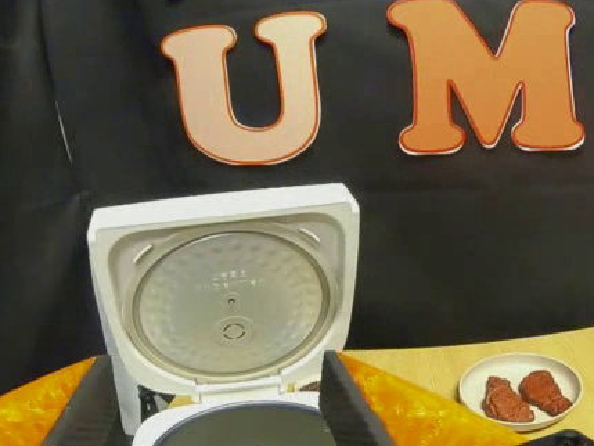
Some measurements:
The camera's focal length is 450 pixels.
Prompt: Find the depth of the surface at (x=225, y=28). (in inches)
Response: 31.1 in

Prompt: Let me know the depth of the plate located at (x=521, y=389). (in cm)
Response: 57.9 cm

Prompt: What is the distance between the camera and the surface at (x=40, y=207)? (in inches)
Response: 33.2 in

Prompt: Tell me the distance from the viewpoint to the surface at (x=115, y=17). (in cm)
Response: 84.5 cm

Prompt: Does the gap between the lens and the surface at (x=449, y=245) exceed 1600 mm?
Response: No

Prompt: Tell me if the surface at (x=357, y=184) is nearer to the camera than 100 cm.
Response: Yes

